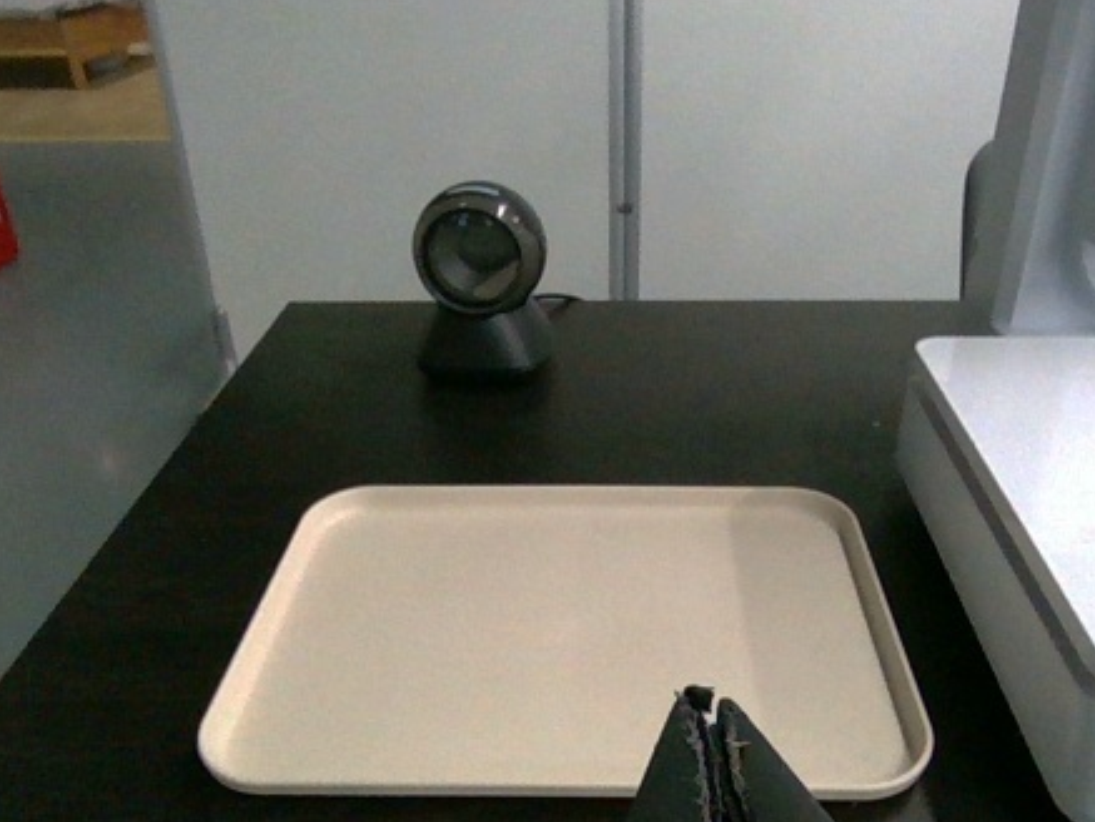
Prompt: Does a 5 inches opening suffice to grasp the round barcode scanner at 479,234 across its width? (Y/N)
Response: Y

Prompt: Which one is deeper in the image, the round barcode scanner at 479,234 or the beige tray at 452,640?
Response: The round barcode scanner is the farther one.

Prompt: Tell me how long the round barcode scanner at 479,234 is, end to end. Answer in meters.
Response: Around 0.13 meters, longest side.

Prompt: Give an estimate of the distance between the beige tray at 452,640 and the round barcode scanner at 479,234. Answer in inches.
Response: ~12 inches

